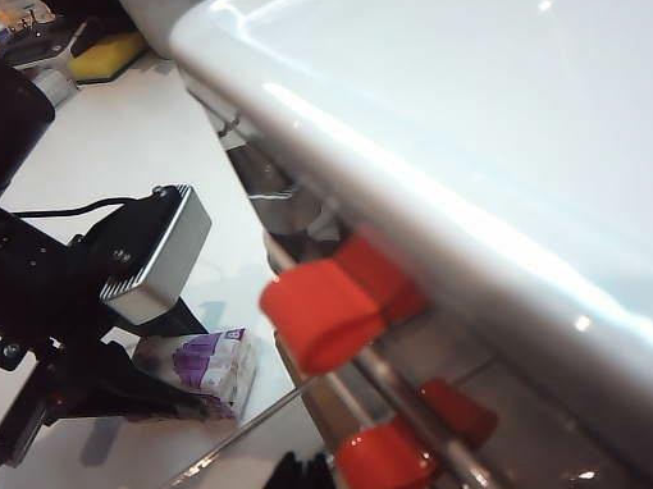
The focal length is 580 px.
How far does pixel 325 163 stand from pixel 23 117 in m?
0.245

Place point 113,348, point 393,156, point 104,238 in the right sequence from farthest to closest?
point 113,348 > point 104,238 > point 393,156

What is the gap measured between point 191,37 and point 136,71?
0.847 metres

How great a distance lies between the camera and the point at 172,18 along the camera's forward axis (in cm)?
83.6

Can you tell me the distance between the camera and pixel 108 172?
2.161ft

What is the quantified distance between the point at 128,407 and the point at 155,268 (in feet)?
0.399

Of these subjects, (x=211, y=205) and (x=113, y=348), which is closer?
(x=113, y=348)

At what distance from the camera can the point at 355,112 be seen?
0.255 feet

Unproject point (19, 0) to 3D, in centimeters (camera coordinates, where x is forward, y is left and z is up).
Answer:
(116.0, 58.6, 46.7)

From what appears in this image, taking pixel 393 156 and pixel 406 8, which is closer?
pixel 393 156

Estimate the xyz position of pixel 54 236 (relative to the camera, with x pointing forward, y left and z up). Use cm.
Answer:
(58.4, 26.3, 0.8)

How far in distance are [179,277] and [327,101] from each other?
20.1 cm

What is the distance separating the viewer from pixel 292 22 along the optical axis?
0.106 m

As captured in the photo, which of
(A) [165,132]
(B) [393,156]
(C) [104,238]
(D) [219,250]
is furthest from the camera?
(A) [165,132]

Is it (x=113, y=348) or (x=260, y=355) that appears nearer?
(x=113, y=348)

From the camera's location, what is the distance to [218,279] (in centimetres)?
46.1

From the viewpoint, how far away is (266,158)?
9.7cm

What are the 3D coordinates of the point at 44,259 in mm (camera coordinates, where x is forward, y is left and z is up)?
(306, 143, -8)

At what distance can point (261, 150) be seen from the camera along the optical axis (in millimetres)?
96

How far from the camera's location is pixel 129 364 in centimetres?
32.6

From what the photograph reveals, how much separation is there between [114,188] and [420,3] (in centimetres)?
57.8

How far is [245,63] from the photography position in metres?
0.097

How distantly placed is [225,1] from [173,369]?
0.906 ft
